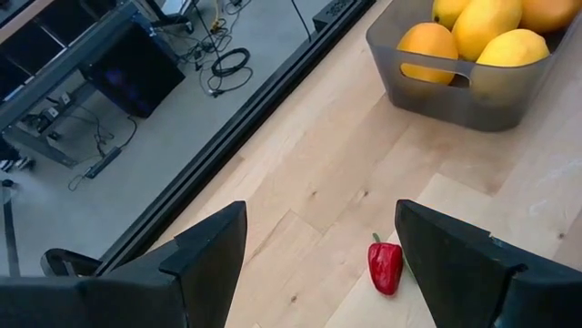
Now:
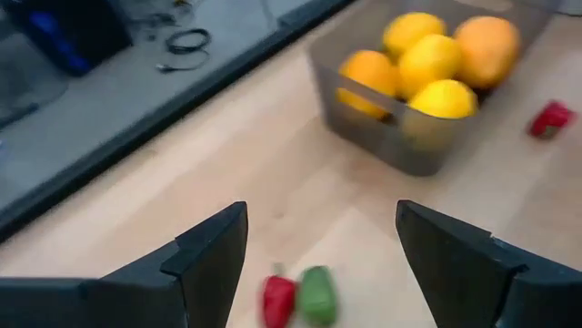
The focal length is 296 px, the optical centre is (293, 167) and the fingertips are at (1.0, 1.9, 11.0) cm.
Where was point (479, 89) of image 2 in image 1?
[550, 32]
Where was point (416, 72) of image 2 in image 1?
[474, 31]
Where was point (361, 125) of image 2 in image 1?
[429, 96]
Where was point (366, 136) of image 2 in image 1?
[436, 105]
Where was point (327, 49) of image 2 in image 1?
[383, 31]
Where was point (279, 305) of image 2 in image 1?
[388, 268]
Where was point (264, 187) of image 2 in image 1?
[346, 171]
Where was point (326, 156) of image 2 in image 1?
[399, 132]
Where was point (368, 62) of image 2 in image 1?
[425, 33]
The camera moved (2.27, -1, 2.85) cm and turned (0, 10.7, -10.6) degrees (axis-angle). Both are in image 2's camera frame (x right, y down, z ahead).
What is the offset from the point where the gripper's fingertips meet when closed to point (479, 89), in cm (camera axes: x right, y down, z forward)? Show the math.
Match in image 1: (550, 32)
Lens distortion: small
With the camera's turn undone = (550, 32) rotated by (0, -10.7, 10.6) degrees = (483, 88)
Disparity in x = 483 - 479 = 4 px, too small to triangulate
Estimated depth ≈ 27.6 cm
Right of the camera ≈ 17.6 cm
Down from the camera ≈ -7.3 cm
From the fingertips = (right, down, depth) - fingertips = (17.6, -7.3, 27.6) - (1.0, 1.9, 11.0) = (16.6, -9.2, 16.6) cm
Would closing now pinch that exact spot? no
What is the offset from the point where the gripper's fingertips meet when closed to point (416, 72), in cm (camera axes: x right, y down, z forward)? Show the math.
Match in image 1: (474, 31)
Lens distortion: small
With the camera's turn undone = (474, 31) rotated by (0, -10.7, 10.6) degrees = (424, 71)
Disparity in x = 424 - 416 = 8 px, too small to triangulate
Estimated depth ≈ 26.3 cm
Right of the camera = (x - centre x) · depth / focal length = (416 - 293) · 26.3 / 296 = 10.9 cm
Down from the camera = (y - centre y) · depth / focal length = (72 - 167) · 26.3 / 296 = -8.4 cm
From the fingertips = (right, down, depth) - fingertips = (10.9, -8.4, 26.3) - (1.0, 1.9, 11.0) = (9.9, -10.3, 15.3) cm
Would closing now pinch that exact spot? no
